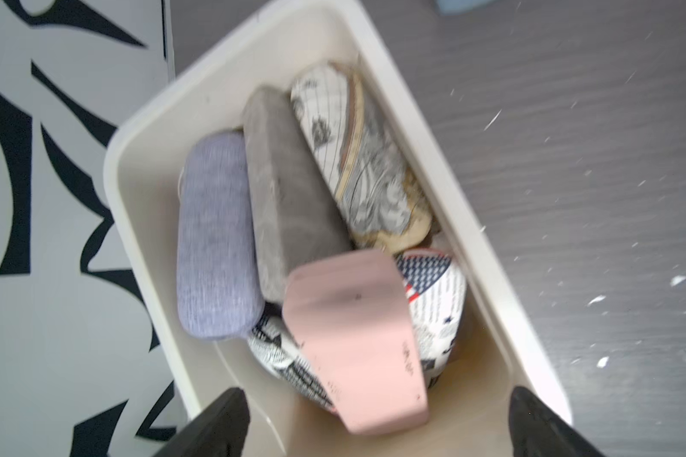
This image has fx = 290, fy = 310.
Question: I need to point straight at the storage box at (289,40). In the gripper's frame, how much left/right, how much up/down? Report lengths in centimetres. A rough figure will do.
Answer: Shift 6 centimetres left and 12 centimetres up.

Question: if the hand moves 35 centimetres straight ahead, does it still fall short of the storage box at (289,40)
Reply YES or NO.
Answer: NO

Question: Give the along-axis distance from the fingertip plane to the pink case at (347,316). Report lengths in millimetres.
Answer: Around 61 millimetres forward.

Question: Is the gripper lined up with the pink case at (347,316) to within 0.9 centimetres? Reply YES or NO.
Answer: NO

